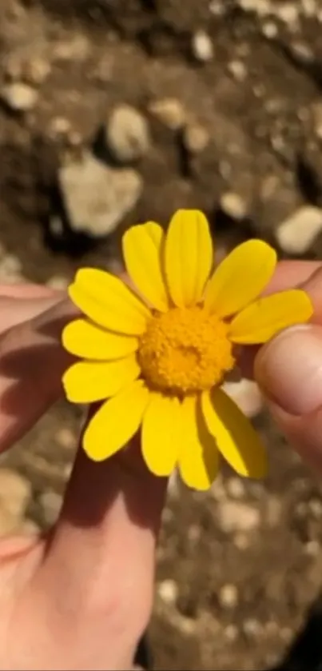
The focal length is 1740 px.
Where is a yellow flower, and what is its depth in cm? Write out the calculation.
Pixel: (173, 347)
Edges: (154, 472), (197, 213)
Size in the image = √((197 - 154)² + (472 - 213)²) = 263 px
Actual size ≈ 4.6 cm
Distance = focal length × actual size / size in the image = 1740 × 4.6 / 263 = 30.4 cm
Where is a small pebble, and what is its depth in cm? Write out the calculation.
Pixel: (127, 133)
Edges: (124, 105), (130, 161)
Size in the image = √((130 - 124)² + (161 - 105)²) = 56 px
Actual size ≈ 1.4 cm
Distance = focal length × actual size / size in the image = 1740 × 1.4 / 56 = 43.5 cm
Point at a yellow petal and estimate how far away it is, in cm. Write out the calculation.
Pixel: (188, 256)
Edges: (185, 305), (190, 209)
Size in the image = √((190 - 185)² + (305 - 209)²) = 96 px
Actual size ≈ 1.6 cm
Distance = focal length × actual size / size in the image = 1740 × 1.6 / 96 = 29.0 cm
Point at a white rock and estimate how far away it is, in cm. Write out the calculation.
Pixel: (97, 195)
Edges: (61, 190), (137, 199)
Size in the image = √((137 - 61)² + (199 - 190)²) = 77 px
Actual size ≈ 1.9 cm
Distance = focal length × actual size / size in the image = 1740 × 1.9 / 77 = 42.9 cm
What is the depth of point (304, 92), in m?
0.430
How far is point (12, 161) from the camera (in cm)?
42.8
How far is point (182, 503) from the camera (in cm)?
42.2
